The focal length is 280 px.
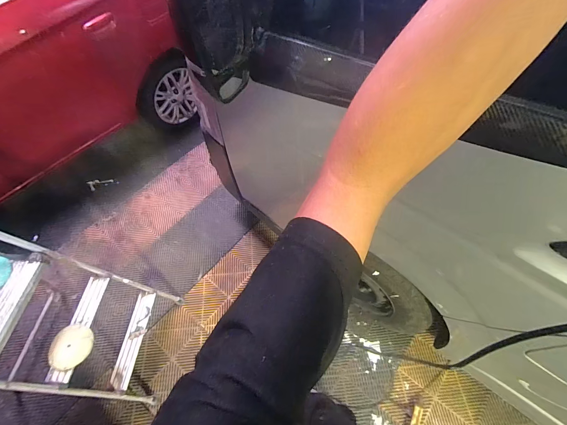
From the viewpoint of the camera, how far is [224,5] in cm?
49.5

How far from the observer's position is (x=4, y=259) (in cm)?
90.5

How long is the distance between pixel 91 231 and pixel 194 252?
63.0cm

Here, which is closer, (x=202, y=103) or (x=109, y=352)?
(x=202, y=103)

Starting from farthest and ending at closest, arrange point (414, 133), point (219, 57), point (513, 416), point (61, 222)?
point (61, 222)
point (513, 416)
point (219, 57)
point (414, 133)

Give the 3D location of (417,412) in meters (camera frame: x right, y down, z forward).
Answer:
(0.593, 0.884, 1.250)

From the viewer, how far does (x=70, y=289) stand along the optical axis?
1.474 metres

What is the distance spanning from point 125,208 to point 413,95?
1939 mm

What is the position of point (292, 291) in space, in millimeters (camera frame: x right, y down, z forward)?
(6, 53, 189)

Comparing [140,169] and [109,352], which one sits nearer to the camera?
[109,352]

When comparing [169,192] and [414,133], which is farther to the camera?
[169,192]

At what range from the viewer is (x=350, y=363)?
4.462 ft

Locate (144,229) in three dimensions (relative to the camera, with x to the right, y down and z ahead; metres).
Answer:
(-0.864, 0.107, 1.751)

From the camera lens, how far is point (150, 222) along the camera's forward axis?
69.81 inches

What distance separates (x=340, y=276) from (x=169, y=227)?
5.773ft

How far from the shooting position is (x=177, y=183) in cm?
192.8

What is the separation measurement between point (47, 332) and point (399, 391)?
169.9 centimetres

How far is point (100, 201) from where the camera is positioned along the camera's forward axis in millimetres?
1939

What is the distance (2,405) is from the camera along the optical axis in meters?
1.175

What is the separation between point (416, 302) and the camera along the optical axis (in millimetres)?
1064

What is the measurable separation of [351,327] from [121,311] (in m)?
1.210

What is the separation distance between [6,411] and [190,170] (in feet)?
4.792

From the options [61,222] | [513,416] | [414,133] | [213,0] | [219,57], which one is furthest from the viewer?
[61,222]
